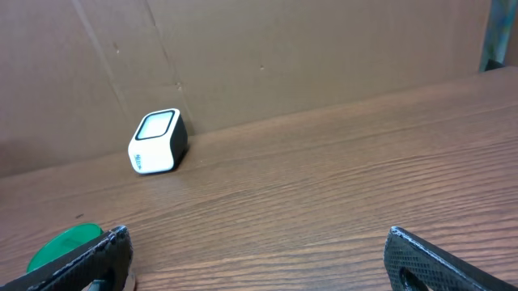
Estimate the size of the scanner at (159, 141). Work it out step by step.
Real size ~ 11.9 cm
Edges: (128, 148), (187, 136)
Size in pixels = sqrt((187 - 128)**2 + (148 - 136)**2) = 60 px
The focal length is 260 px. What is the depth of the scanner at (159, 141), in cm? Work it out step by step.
Distance = focal length * real size / size in pixels = 260 * 11.9 / 60 = 51.6 cm
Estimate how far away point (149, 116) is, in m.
0.562
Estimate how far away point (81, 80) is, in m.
0.591
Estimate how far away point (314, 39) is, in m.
0.547
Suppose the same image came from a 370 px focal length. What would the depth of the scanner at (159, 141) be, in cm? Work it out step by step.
Distance = focal length * real size / size in pixels = 370 * 11.9 / 60 = 73.4 cm
